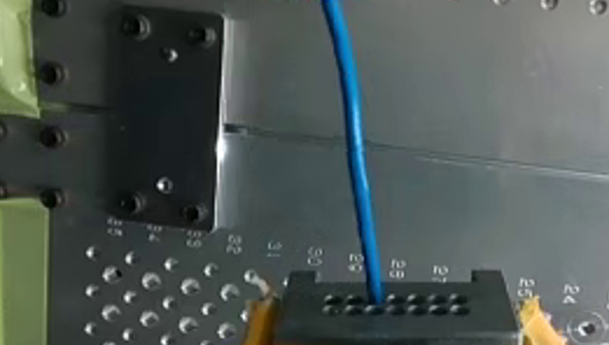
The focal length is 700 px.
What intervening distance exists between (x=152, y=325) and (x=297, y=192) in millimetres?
103

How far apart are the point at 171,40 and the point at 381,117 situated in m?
0.101

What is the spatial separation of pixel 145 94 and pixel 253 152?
0.056 meters

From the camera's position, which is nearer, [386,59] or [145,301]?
[386,59]

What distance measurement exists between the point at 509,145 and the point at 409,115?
4.7 centimetres

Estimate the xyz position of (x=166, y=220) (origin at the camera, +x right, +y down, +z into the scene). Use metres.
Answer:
(-0.065, 0.023, 0.343)

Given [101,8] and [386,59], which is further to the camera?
[101,8]

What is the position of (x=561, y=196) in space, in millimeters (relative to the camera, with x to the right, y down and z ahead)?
(114, 10, 302)

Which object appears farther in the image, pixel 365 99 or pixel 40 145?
pixel 40 145

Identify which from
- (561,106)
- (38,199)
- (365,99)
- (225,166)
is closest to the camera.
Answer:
(561,106)

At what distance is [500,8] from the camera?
29.7 cm

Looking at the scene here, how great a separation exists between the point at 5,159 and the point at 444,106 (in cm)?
21.4

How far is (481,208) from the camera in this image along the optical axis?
31.1 cm

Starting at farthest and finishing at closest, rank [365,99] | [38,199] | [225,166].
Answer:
[38,199] → [225,166] → [365,99]

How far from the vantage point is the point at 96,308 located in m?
0.365

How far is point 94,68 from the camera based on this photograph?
0.345 meters

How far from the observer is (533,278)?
1.017 ft

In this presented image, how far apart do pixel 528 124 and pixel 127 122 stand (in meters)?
0.185

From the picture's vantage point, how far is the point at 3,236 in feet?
1.215

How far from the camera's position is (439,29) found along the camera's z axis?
30.5 cm

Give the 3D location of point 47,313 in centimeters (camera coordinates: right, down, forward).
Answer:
(-13.0, 7.2, 37.1)

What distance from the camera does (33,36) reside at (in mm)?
349

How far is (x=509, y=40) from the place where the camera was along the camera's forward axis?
298mm
